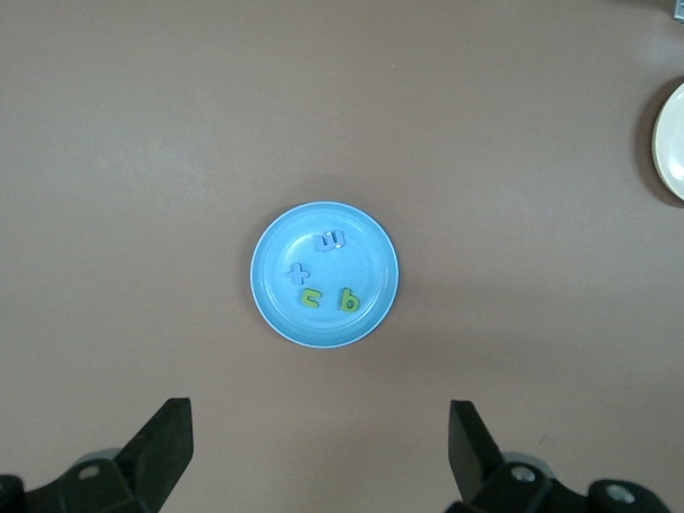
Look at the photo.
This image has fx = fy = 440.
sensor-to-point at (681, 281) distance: 67.2 centimeters.
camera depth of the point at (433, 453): 65.9 centimeters.
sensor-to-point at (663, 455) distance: 69.6 centimeters.
